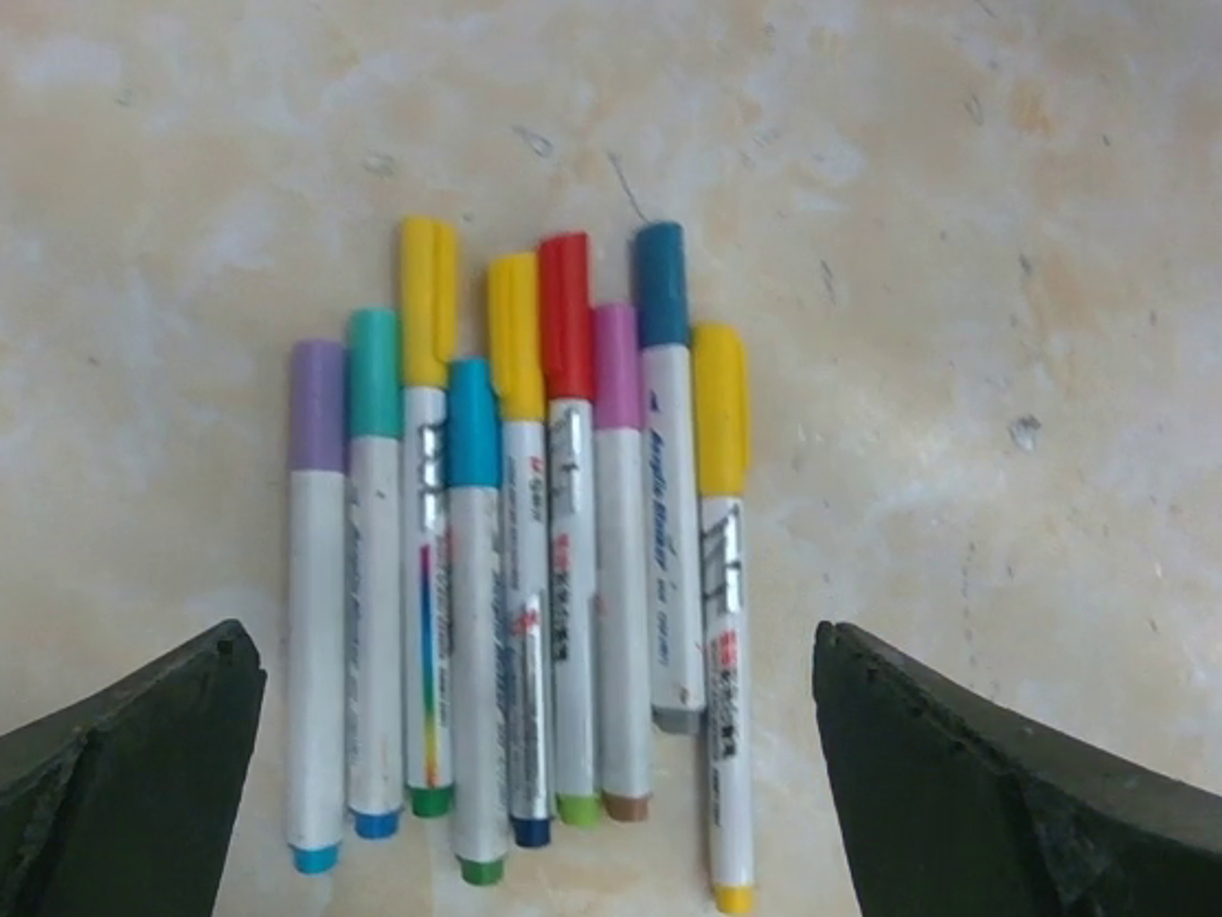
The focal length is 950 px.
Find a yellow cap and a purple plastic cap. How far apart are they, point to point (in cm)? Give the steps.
Yellow cap: at (722, 422), depth ≈ 22.7 cm
Purple plastic cap: at (317, 374), depth ≈ 21.8 cm
Difference across the image ≈ 9.6 cm
Depth difference = 22.7 − 21.8 = 0.9 cm
Straight-line distance = √(difference across the image² + depth difference²) = √(9.6² + 0.9²) = 9.6 cm
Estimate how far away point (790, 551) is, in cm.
23.7
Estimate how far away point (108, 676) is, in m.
0.221
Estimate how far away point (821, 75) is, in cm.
24.1
